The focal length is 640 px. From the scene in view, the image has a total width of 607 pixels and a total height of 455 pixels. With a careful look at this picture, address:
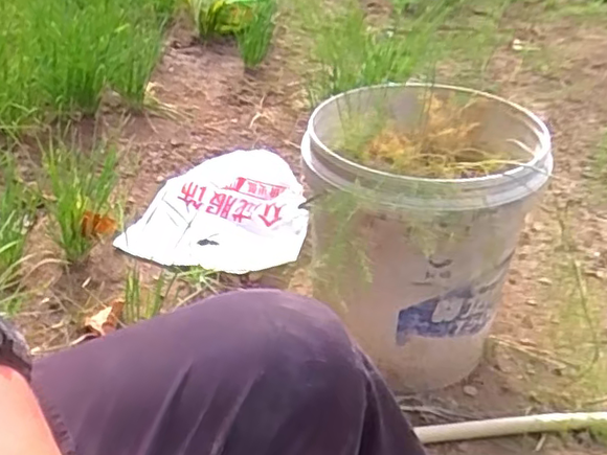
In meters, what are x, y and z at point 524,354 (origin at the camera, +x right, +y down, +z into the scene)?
(0.323, 0.187, 0.999)

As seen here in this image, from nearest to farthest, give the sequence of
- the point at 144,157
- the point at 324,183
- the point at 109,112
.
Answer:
1. the point at 324,183
2. the point at 144,157
3. the point at 109,112

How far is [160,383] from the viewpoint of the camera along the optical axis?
0.348 meters

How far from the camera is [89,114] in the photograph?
66.28 inches

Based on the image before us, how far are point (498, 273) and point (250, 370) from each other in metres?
0.562

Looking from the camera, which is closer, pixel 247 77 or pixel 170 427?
pixel 170 427

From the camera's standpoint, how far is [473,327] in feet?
2.923

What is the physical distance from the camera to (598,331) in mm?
1063

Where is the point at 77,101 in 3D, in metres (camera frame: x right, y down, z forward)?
(-0.619, -0.345, 1.680)

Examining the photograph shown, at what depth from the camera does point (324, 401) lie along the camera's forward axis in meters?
0.366

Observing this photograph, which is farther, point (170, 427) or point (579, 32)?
point (579, 32)

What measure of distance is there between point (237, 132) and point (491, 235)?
967 millimetres

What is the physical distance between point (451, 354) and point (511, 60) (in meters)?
1.156

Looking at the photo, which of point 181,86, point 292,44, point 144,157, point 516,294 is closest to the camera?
point 516,294

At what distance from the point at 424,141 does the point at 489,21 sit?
1.390 metres

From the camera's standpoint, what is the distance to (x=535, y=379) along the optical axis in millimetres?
969

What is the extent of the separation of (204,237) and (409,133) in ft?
1.559

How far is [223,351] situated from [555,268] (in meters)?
0.949

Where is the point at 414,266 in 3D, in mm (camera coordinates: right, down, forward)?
(134, 47, 808)

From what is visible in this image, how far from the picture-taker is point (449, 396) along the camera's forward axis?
0.931 metres

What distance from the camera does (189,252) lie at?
3.925 ft

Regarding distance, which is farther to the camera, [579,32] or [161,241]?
[579,32]

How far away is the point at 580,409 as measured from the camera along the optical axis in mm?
926
